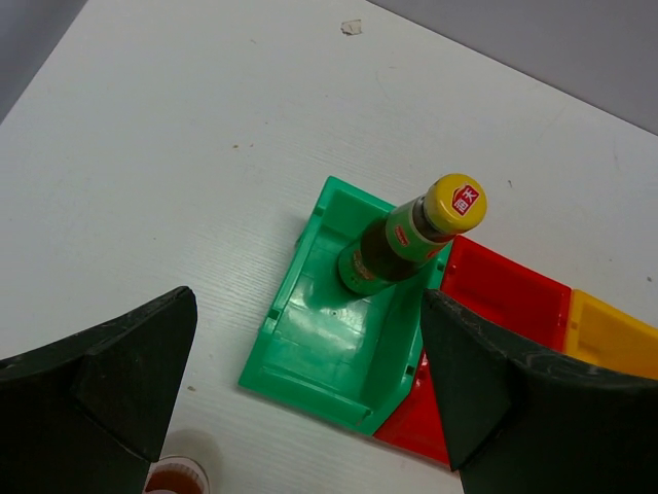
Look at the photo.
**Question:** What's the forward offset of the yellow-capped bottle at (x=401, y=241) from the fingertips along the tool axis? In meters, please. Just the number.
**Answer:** 0.09

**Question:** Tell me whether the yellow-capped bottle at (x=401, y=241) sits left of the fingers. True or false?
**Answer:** false

